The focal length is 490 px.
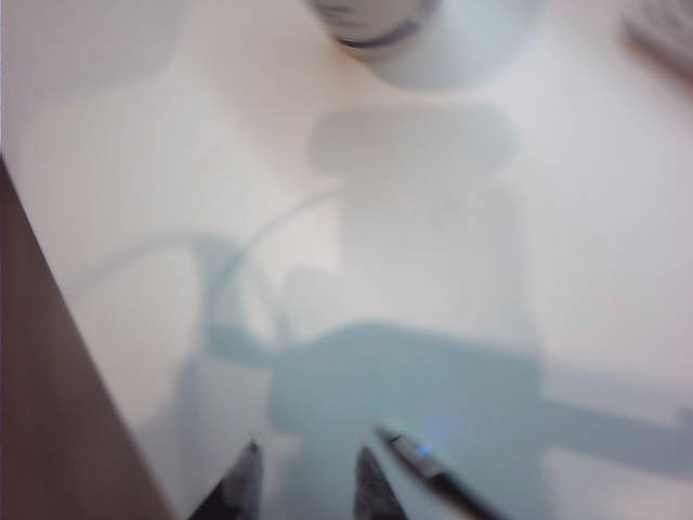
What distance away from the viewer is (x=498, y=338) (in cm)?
17.9

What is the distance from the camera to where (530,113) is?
0.199 metres

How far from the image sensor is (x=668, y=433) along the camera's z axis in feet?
0.503

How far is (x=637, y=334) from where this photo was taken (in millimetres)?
164

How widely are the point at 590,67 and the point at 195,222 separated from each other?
7.36 inches

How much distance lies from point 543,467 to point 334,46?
20.3 cm

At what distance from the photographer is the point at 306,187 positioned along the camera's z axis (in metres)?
0.225

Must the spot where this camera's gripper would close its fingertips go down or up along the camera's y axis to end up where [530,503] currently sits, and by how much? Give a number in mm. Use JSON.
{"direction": "down", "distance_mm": 43}

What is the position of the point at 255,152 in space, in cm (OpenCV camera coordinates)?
(-4.8, -5.2, 24.0)

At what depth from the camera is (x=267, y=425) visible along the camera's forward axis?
8.02 inches

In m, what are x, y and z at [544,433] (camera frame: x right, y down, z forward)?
(0.064, 0.059, 0.166)

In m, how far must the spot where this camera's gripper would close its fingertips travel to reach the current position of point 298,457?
0.109

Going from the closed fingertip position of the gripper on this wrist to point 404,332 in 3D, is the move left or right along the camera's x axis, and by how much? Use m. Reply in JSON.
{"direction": "right", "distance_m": 0.029}

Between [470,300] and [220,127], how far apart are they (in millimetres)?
154

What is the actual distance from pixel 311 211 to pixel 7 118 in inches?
9.04

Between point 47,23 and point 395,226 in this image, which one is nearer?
point 395,226

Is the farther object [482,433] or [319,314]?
[319,314]

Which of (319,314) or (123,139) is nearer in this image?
(319,314)

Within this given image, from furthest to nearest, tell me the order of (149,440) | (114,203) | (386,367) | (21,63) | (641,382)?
1. (21,63)
2. (114,203)
3. (149,440)
4. (386,367)
5. (641,382)

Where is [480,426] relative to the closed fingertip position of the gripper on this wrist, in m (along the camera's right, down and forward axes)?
(0.054, 0.022, 0.078)

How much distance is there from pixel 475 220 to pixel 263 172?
0.103 metres

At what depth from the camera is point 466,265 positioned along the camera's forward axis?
0.190 meters

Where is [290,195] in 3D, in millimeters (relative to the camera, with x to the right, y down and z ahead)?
(-29, -29, 227)

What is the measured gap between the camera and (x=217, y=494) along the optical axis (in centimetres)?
8.0

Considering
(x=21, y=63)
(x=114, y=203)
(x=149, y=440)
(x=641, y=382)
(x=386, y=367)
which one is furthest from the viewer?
(x=21, y=63)

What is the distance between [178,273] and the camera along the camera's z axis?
0.780 feet

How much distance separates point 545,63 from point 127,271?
0.217 metres
